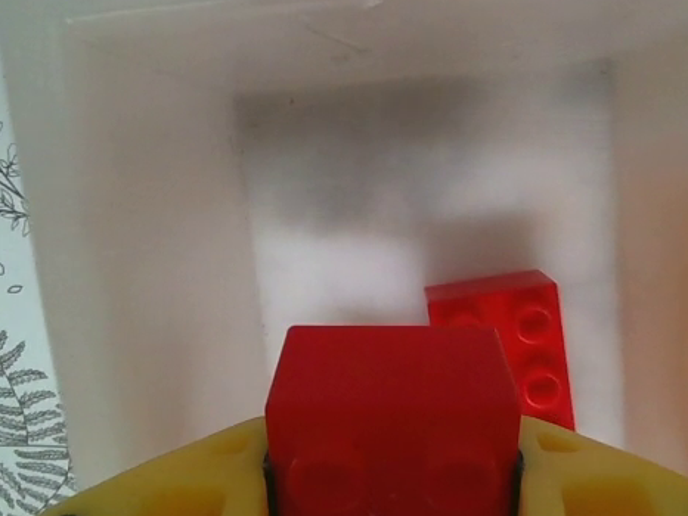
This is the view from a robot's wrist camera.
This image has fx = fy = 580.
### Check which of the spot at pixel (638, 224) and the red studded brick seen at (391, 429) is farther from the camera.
spot at pixel (638, 224)

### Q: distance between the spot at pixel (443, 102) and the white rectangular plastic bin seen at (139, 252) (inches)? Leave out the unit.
3.5

